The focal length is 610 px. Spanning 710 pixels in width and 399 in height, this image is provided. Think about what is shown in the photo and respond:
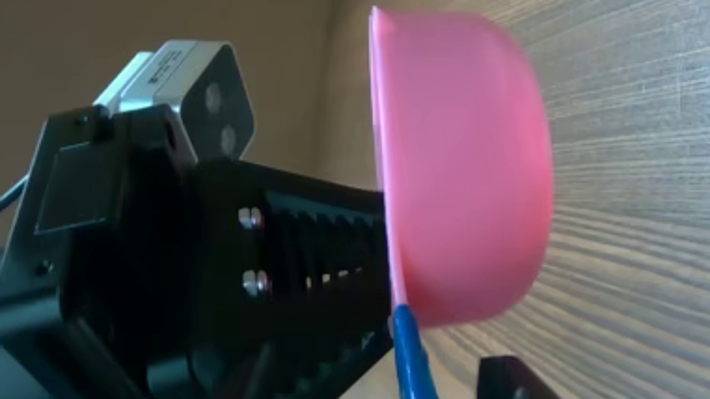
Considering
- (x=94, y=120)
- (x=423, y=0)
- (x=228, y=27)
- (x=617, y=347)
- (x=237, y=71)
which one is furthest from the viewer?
(x=228, y=27)

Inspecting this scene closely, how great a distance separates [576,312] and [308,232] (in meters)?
0.199

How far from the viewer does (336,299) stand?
0.467ft

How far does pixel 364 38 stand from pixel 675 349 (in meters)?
0.532

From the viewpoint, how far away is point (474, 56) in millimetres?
111

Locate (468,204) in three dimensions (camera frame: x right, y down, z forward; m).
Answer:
(0.020, 0.001, 0.104)

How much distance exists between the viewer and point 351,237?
0.161 m

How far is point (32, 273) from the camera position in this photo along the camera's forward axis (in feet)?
0.369

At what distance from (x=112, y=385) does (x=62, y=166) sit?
0.047m

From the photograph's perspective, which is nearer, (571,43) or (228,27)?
(571,43)

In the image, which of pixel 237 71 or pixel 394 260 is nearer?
pixel 394 260

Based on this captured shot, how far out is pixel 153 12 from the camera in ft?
2.620

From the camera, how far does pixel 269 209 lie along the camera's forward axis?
6.33 inches

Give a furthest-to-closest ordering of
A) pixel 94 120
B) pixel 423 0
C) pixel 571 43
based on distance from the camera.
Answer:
pixel 423 0 > pixel 571 43 > pixel 94 120

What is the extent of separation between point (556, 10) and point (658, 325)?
0.188 meters

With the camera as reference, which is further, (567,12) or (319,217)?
(567,12)

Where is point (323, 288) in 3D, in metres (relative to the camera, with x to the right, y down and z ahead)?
(-0.007, 0.021, 0.145)

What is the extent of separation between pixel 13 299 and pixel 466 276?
0.260 ft

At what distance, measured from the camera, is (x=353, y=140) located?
2.295ft

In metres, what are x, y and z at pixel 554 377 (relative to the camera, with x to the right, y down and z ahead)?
(0.106, 0.094, 0.319)

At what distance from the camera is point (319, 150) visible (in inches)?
33.48

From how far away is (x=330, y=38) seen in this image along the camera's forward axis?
0.845m

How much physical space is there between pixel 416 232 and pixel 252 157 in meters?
0.762
